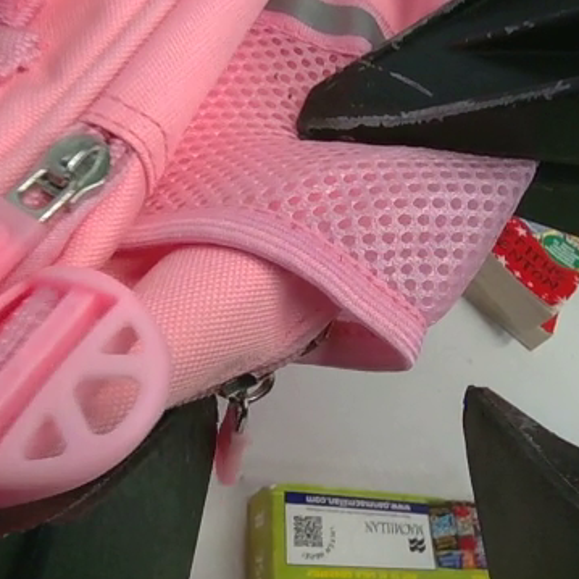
Along whichever side is longest, how long is the metal zipper slider at pixel 65,174? Answer in cm. No need to be exact. Answer: 2 cm
please estimate depth for the metal zipper slider at pixel 65,174
Answer in cm. No need to be exact. Answer: 10 cm
